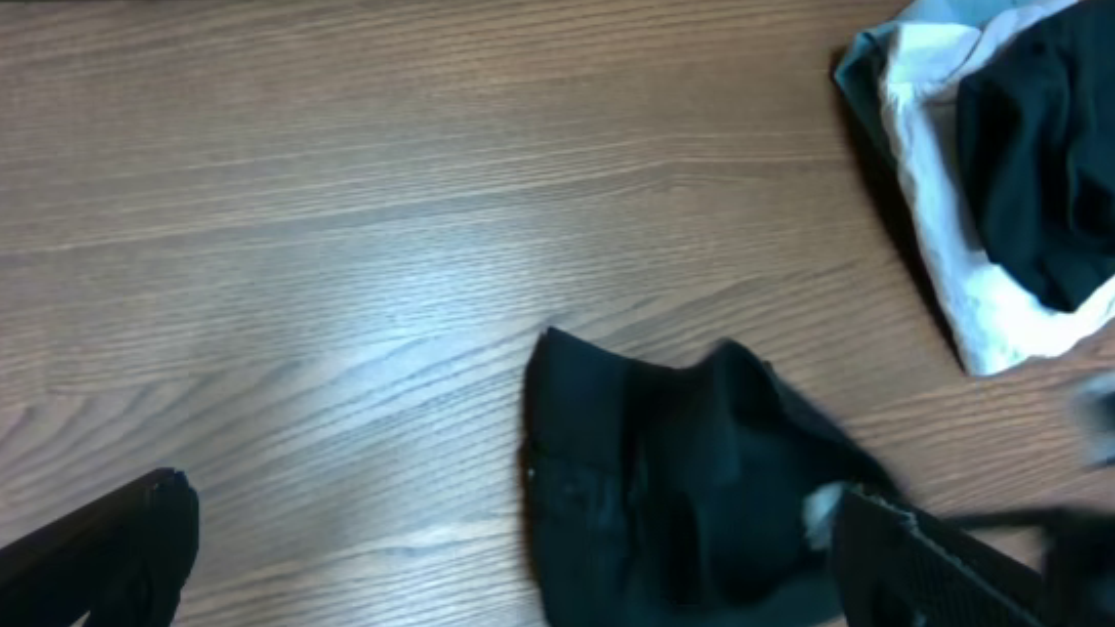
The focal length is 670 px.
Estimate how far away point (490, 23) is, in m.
0.511
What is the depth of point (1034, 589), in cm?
6.4
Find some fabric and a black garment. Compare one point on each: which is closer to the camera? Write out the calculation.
Fabric: at (1011, 330), depth ≈ 52.8 cm
Black garment: at (1064, 107), depth ≈ 47.1 cm
Comparison: 47.1 < 52.8
Closer to the camera: black garment
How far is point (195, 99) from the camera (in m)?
0.439
